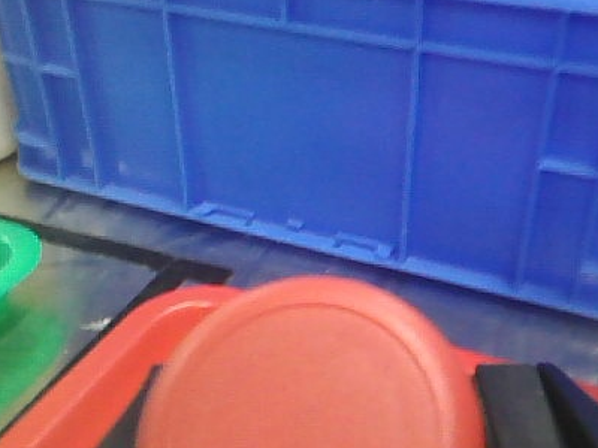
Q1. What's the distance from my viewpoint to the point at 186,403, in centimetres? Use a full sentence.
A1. The point at 186,403 lies at roughly 8.2 cm from the camera.

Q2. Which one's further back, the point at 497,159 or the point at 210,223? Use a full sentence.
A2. For the point at 497,159 versus the point at 210,223, the deeper object is the point at 210,223.

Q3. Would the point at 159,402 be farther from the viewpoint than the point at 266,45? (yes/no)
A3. No.

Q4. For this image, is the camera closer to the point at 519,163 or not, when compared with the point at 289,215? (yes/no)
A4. Yes.

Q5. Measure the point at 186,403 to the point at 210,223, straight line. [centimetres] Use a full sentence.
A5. The point at 186,403 and the point at 210,223 sit about 37.0 cm from each other.

